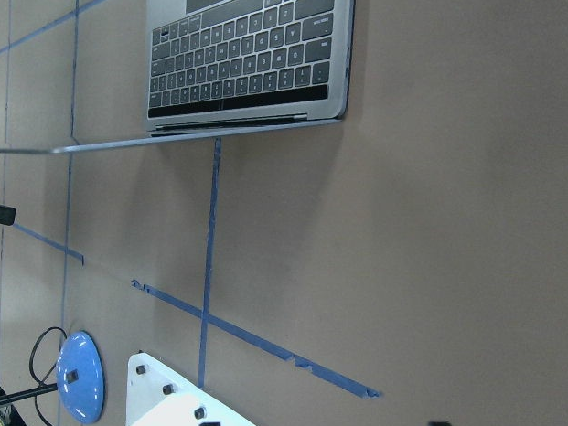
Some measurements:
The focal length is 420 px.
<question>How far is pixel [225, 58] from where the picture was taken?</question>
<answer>Roughly 416 millimetres</answer>
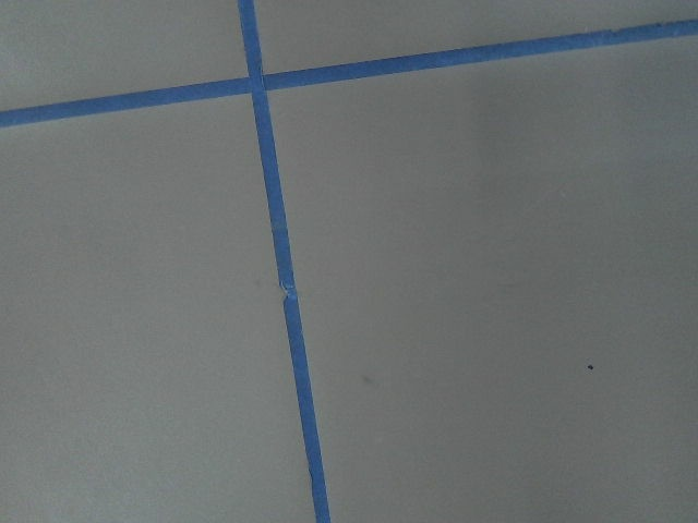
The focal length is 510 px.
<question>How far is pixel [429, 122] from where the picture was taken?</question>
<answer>Roughly 331 millimetres</answer>
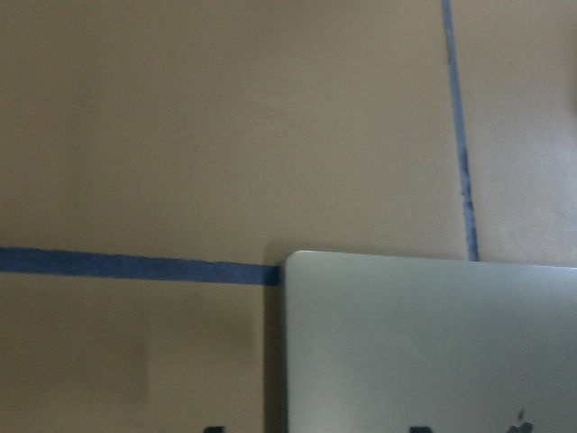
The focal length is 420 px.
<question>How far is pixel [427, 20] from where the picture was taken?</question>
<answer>Roughly 287 millimetres</answer>
